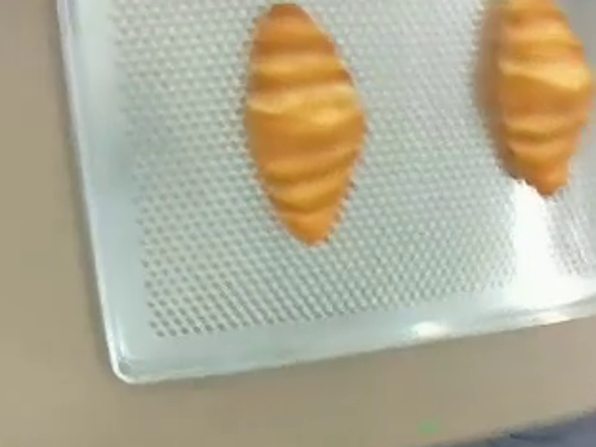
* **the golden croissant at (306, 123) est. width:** 6.9 cm
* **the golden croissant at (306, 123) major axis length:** 13.4 cm
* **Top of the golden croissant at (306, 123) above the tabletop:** 4.9 cm
